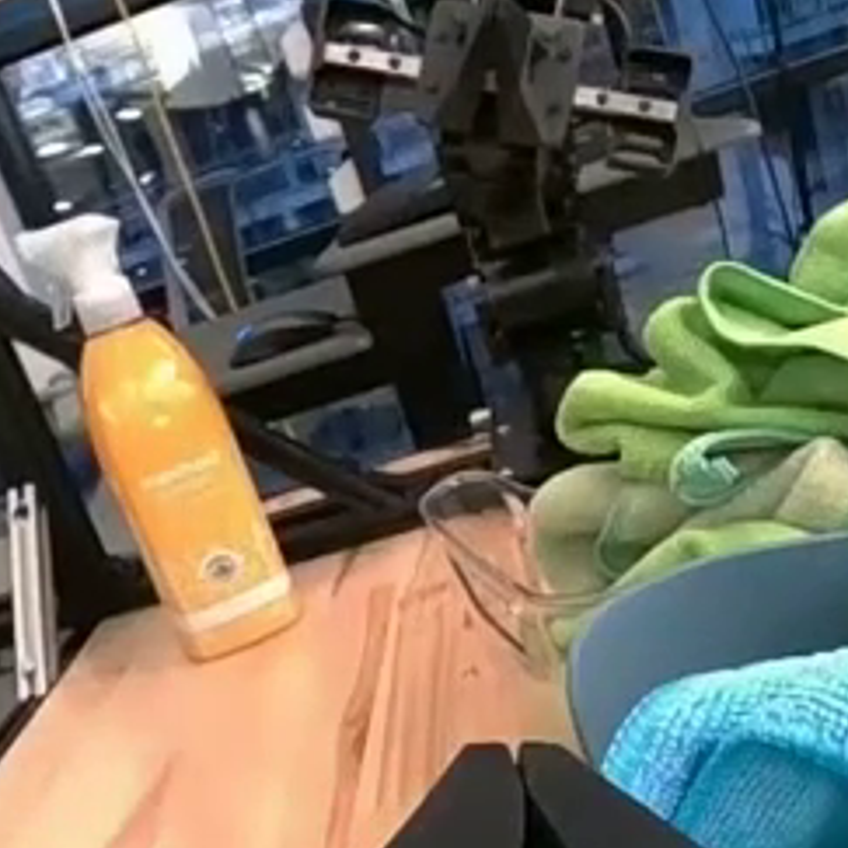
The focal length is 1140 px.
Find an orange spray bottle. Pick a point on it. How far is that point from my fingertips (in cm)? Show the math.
Where the fingertips would meet: pixel (530, 789), depth ~ 10.9 cm
Orange spray bottle: pixel (162, 434), depth ~ 62.7 cm
Forward = object depth - fingertip depth = 62.7 - 10.9 = 51.8 cm
Right of the fingertips ~ -15.3 cm
Down from the fingertips ~ -10.8 cm
Straight-line distance = sqrt(forward**2 + right**2 + down**2) = sqrt(51.8**2 + (-15.3)**2 + (-10.8)**2) = 55.1 cm
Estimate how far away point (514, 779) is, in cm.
9.5
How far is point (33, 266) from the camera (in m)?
0.644
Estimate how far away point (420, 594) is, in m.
0.662
